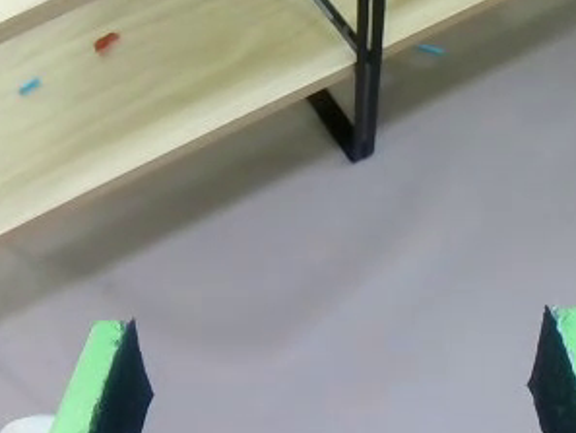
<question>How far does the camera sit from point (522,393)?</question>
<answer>578 mm</answer>
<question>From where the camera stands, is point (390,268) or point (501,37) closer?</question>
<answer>point (390,268)</answer>
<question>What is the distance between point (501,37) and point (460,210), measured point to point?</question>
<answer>216 mm</answer>
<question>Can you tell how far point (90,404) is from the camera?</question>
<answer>117 mm</answer>
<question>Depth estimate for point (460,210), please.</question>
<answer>649 mm</answer>
